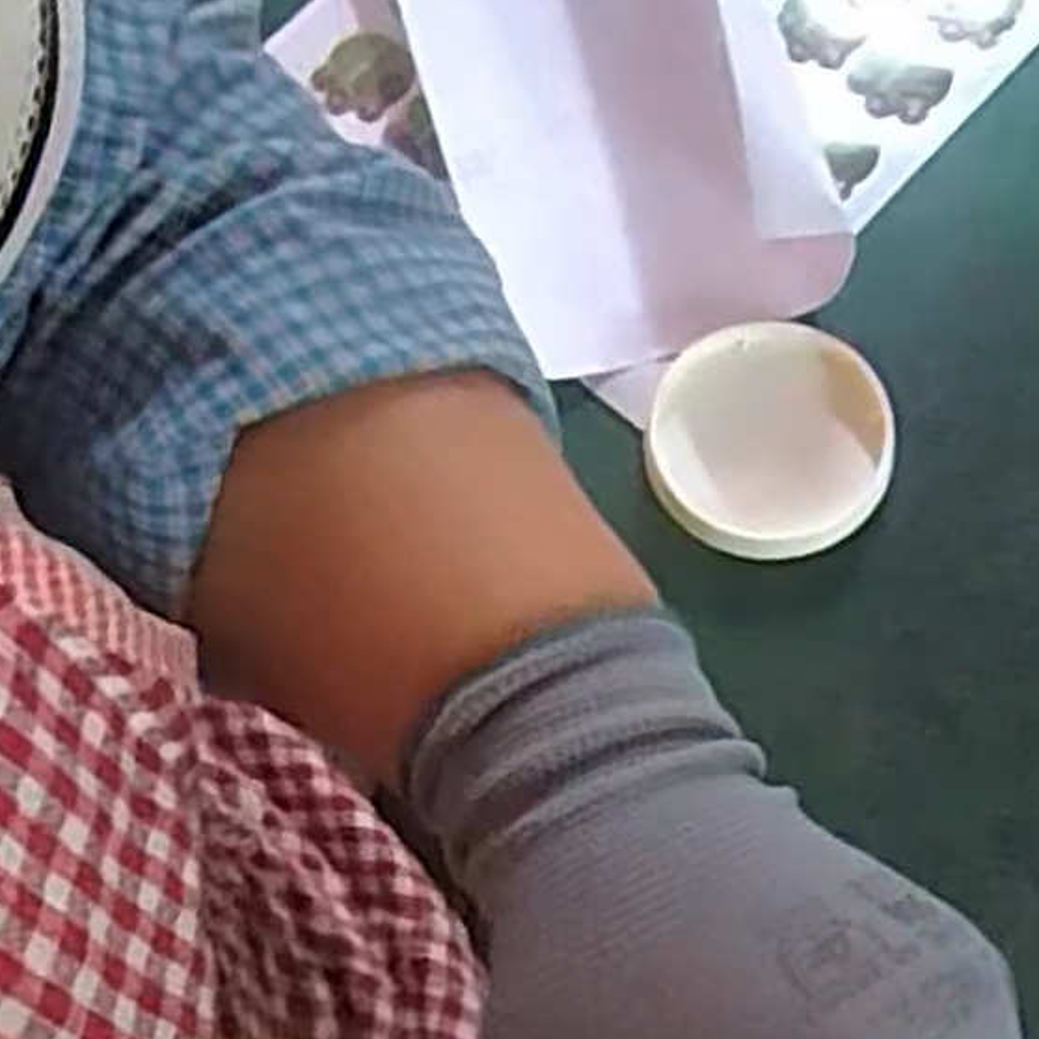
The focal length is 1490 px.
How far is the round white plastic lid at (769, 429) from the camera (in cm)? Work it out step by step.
Opposite edges: (643, 443), (896, 443)
Actual span ≈ 8.4 cm
Span in the image = 896 − 643 = 253 px
Distance = focal length × actual span / span in the image = 1490 × 8.4 / 253 = 49.5 cm
